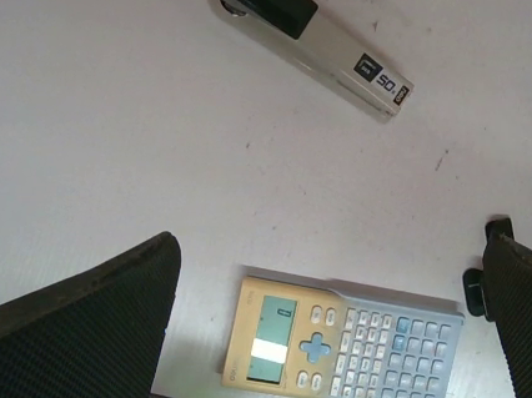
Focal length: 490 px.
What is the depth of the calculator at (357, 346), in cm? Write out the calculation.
True size ≈ 15.8 cm
Edges: (233, 326), (453, 362)
Size in the image = √((453 − 233)² + (362 − 326)²) = 223 px
Depth = focal length × true size ÷ size in the image = 490 × 15.8 ÷ 223 = 34.7 cm
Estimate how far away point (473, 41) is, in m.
0.36
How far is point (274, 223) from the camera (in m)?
0.35
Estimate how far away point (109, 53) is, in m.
0.33
